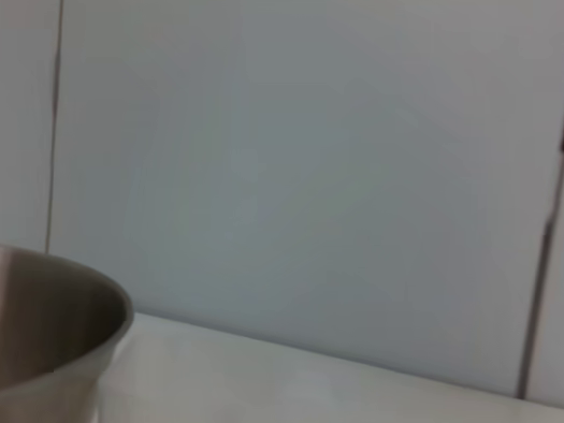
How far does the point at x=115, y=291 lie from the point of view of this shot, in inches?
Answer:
approx. 10.4 inches
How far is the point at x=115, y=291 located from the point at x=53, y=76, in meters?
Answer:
approx. 0.363 meters
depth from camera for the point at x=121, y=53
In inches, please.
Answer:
approx. 21.3 inches
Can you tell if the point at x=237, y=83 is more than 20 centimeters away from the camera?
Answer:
yep
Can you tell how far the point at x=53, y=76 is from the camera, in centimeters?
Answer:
approx. 56.8 centimeters
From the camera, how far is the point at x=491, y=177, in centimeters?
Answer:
approx. 45.7 centimeters
